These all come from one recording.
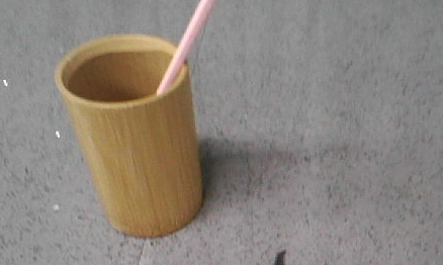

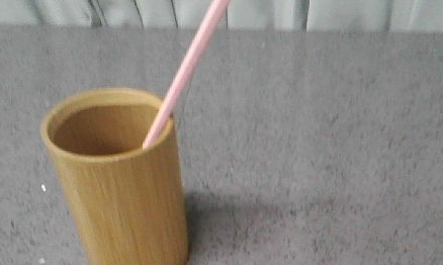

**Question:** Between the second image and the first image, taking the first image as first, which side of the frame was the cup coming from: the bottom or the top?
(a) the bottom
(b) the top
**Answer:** b

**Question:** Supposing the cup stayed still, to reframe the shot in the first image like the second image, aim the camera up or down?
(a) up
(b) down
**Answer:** a

